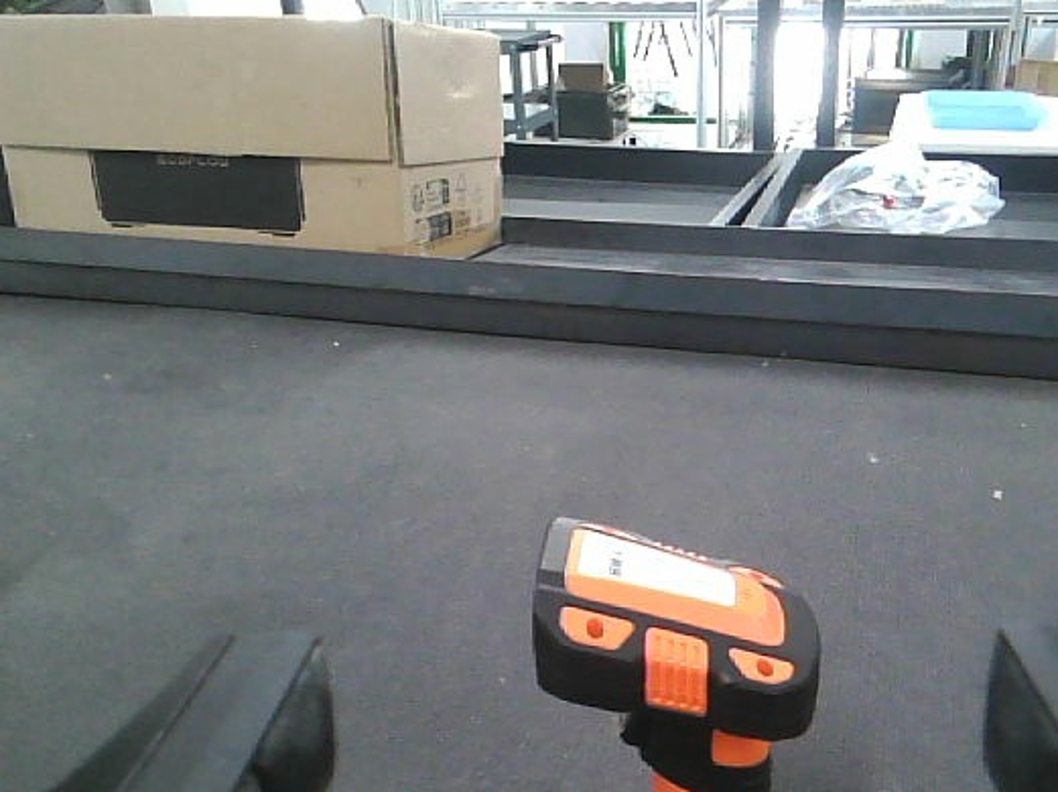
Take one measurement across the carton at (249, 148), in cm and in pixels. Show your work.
True size ≈ 22.8 cm
Endpoints: (247, 241), (253, 16)
Size in pixels = sqrt((253 - 247)^2 + (241 - 16)^2) = 225 px
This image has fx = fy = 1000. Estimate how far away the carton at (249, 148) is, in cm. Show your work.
Distance = focal length * true size / size in pixels = 1000 * 22.8 / 225 = 101.3 cm
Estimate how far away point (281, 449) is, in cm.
82.0
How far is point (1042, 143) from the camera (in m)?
1.95
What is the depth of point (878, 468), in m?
0.76
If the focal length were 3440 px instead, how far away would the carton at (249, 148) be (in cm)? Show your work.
Distance = focal length * true size / size in pixels = 3440 * 22.8 / 225 = 348.6 cm
